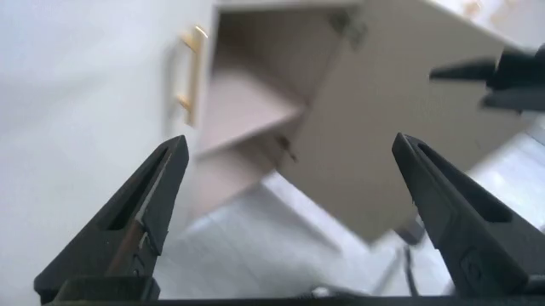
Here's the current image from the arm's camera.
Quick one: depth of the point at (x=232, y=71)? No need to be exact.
approx. 774 millimetres
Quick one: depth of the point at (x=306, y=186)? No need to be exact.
approx. 926 millimetres
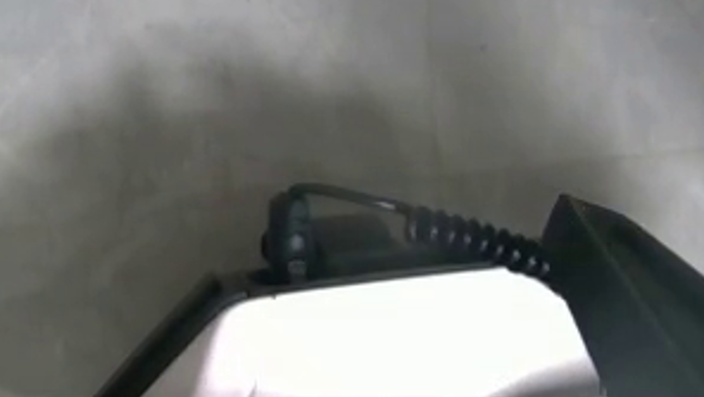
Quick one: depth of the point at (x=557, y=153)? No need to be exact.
approx. 709 millimetres
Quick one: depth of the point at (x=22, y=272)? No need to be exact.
approx. 600 millimetres
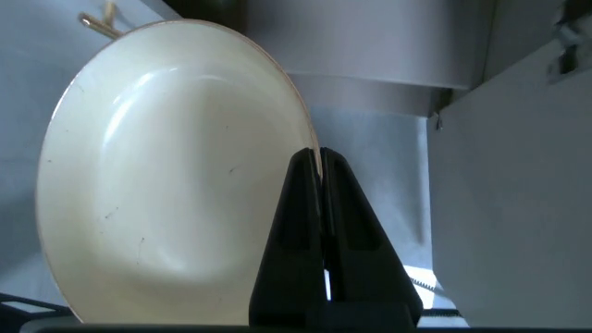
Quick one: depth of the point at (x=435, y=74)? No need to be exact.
approx. 467 millimetres
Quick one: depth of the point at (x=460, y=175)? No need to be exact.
approx. 513 millimetres
